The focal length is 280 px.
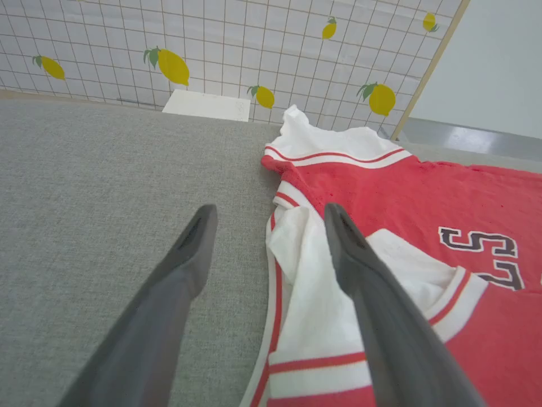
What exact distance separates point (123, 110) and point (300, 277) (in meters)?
0.281

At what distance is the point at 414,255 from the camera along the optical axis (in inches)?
7.37

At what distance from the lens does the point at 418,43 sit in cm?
67.9

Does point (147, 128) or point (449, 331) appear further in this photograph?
point (147, 128)

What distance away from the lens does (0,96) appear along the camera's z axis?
0.771 meters

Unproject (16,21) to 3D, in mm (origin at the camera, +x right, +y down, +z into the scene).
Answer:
(-645, -460, 618)

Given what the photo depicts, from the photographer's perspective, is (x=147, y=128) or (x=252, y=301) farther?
(x=147, y=128)

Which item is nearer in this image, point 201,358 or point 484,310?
point 201,358

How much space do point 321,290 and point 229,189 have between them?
114 mm

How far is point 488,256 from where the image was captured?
0.213 metres

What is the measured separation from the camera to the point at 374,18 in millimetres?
636

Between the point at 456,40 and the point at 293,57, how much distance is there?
539mm

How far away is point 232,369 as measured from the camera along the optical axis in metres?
0.137

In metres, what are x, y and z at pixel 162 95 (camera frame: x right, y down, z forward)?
(-0.319, -0.317, 0.778)

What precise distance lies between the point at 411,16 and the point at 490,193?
57.4 centimetres

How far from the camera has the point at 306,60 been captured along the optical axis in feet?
2.319

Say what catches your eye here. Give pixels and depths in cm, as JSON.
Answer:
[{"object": "lemon-patterned wall", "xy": [238, 44], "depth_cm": 67.7}]

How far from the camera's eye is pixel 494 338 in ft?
0.543
